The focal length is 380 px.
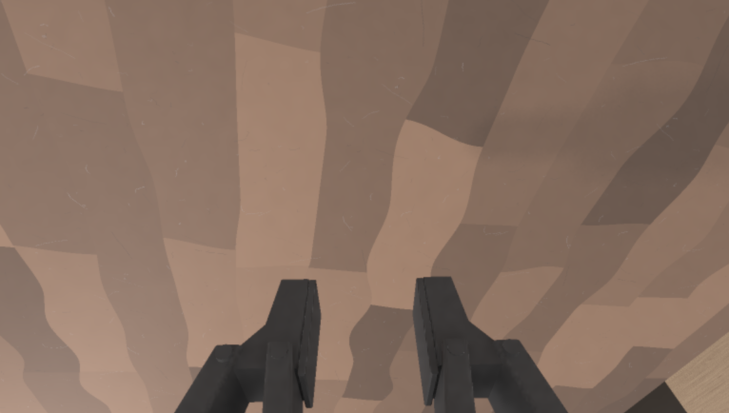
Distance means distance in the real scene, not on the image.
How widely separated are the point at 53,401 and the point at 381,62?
0.456 m

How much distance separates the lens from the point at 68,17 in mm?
171

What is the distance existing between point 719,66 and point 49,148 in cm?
37.1

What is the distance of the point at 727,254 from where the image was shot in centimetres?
30.4

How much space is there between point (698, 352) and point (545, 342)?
0.606 ft

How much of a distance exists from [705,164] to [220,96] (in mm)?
304

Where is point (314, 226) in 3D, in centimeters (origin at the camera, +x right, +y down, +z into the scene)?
(-3.4, 1.3, 25.6)

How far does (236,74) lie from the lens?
191 millimetres

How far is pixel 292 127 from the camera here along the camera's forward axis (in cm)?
21.1

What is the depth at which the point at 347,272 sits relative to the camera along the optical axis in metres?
0.287

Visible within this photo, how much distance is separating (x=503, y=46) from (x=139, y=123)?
196 mm

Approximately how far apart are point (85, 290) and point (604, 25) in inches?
14.73

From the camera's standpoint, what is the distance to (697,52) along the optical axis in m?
0.200

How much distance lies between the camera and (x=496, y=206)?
0.841 feet

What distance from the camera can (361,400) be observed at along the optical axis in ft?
1.368

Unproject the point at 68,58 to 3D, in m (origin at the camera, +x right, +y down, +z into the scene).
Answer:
(-0.142, -0.071, 0.181)

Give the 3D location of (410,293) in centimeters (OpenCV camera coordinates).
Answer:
(3.8, 7.2, 30.7)

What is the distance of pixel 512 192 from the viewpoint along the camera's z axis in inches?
9.83
